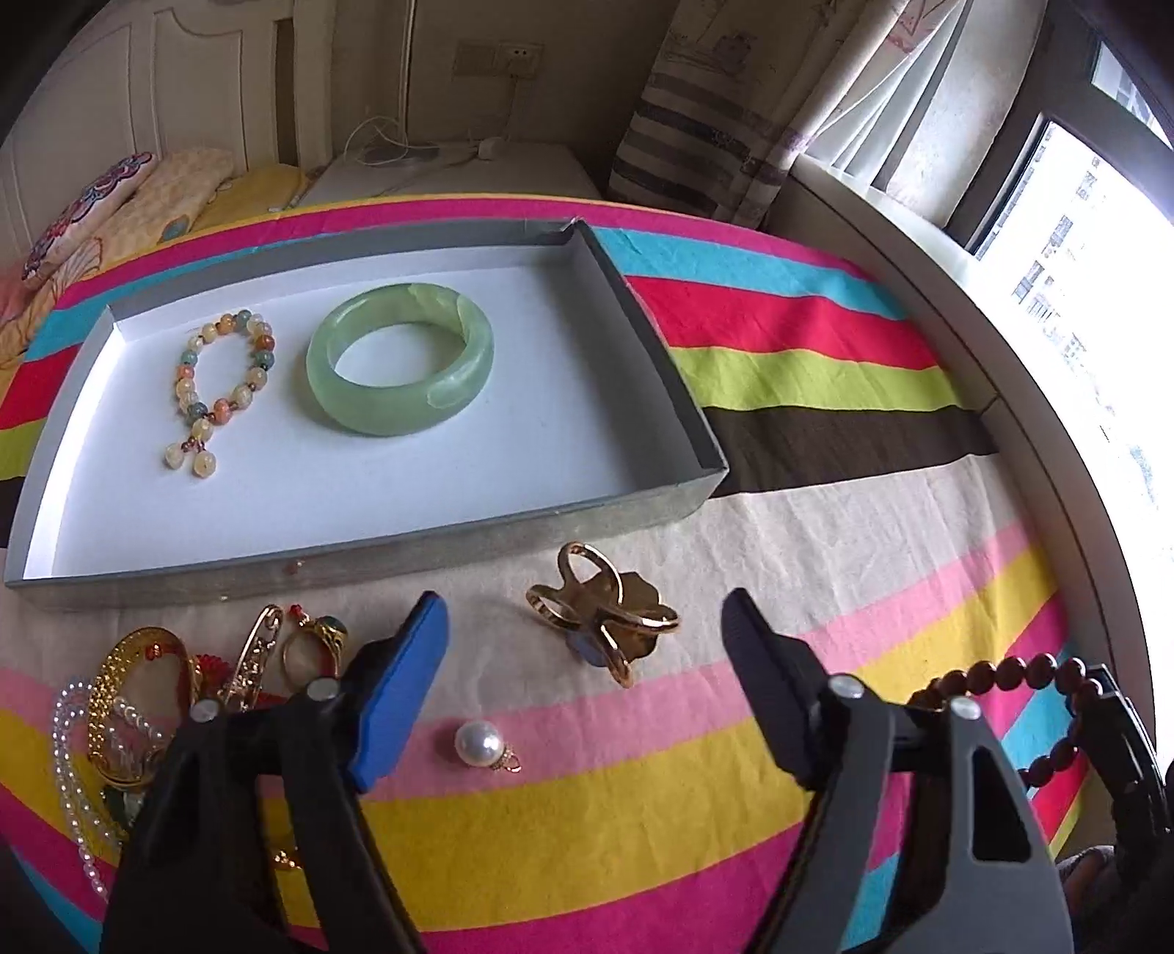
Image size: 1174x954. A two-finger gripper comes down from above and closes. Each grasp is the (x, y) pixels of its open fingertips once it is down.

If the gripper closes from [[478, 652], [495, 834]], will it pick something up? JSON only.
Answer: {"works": true}

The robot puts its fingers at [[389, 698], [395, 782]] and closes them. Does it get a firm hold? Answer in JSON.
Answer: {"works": false, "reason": "misses"}

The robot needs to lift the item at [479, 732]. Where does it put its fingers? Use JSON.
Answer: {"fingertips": [[422, 736], [543, 749]]}

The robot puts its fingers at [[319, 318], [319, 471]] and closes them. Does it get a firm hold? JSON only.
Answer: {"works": false, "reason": "slips"}

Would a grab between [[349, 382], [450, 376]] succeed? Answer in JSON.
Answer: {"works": false, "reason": "too_narrow"}

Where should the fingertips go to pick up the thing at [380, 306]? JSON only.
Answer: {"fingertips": [[298, 385], [503, 347]]}

